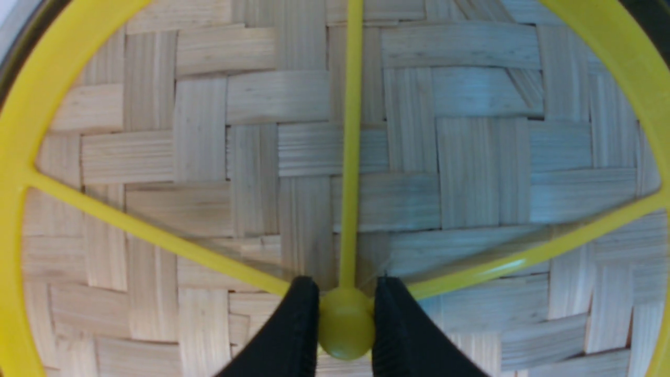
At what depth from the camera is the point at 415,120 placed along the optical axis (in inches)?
4.37

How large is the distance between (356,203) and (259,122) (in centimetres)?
3.0

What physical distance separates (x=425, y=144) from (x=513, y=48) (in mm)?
30

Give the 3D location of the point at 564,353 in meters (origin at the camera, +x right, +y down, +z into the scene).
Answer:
(0.056, 0.039, 0.117)

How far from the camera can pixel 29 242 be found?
12.2 centimetres

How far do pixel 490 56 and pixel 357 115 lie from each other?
0.112 ft

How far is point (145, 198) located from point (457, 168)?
0.247 feet

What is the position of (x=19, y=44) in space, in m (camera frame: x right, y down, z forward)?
(-0.092, -0.043, 0.137)

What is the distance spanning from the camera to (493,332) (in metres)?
0.116

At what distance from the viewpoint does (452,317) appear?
0.116 meters

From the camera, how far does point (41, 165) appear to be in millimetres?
120

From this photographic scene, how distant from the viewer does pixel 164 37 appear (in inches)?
4.47

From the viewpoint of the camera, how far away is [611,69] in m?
0.115

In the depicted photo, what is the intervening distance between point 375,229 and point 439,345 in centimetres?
3.5

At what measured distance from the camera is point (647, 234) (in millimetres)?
117

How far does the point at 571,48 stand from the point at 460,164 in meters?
0.039

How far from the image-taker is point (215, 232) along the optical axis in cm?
11.4

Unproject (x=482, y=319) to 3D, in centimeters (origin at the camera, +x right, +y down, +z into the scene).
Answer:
(3.5, 3.0, 11.5)
